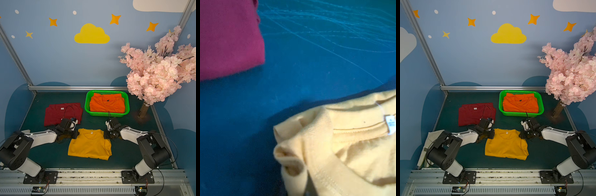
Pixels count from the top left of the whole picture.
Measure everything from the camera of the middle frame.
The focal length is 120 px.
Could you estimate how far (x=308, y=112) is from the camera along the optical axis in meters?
0.10

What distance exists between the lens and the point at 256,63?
8.7 centimetres

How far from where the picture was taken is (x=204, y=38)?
73 millimetres

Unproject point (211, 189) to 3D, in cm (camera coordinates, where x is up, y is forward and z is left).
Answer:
(-5.7, 7.9, 5.8)

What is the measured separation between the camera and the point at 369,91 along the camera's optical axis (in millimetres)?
134

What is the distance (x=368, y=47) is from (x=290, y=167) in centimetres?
14.3

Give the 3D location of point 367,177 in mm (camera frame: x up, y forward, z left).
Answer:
(-72, 118, -68)

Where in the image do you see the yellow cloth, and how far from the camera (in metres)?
[386, 145], 0.130 metres

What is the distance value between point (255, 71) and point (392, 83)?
0.16 meters

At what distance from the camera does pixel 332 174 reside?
0.10 metres

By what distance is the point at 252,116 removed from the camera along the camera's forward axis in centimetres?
9.1

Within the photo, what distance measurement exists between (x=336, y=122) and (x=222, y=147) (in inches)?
3.65

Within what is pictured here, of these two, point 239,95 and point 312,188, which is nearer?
point 312,188

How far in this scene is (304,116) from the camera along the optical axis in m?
0.10

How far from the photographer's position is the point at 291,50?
0.348 feet

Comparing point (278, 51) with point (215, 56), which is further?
point (278, 51)

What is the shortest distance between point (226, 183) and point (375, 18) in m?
0.22
